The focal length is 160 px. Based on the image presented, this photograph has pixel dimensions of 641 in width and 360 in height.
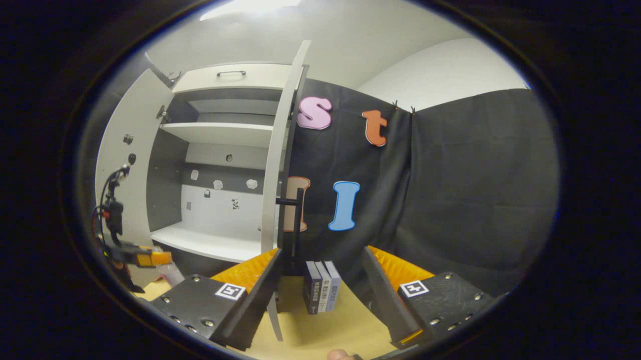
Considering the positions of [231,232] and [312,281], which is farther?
[231,232]

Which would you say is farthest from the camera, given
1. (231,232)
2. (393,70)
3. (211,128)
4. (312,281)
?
(393,70)

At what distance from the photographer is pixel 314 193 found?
0.802 meters

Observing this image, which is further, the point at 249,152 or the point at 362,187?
the point at 362,187

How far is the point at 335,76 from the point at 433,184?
215.7 cm

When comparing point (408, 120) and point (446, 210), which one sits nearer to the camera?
point (446, 210)

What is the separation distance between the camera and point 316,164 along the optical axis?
0.802 metres

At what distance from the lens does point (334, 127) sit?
0.831 m

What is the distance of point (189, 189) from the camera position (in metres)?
0.546

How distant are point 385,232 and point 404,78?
1.663 metres

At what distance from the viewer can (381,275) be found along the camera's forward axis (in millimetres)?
91

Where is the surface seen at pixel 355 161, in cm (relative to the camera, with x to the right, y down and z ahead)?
(18.1, -13.4, 84.2)

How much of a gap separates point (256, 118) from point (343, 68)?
74.39 inches

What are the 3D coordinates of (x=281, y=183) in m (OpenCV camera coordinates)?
(-0.104, -0.001, 0.407)

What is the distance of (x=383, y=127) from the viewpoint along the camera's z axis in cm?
88.2

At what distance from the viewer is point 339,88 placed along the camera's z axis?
868mm

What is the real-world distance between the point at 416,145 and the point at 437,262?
2.571 feet

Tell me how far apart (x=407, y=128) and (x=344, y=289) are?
1222mm

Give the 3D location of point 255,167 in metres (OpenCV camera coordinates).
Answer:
(-0.280, -0.076, 0.632)

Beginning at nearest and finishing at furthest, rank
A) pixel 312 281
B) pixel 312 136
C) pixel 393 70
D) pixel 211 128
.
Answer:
pixel 211 128, pixel 312 281, pixel 312 136, pixel 393 70

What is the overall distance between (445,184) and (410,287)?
832 millimetres

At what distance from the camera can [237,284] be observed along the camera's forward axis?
76mm

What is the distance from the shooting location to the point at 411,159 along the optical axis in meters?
0.877
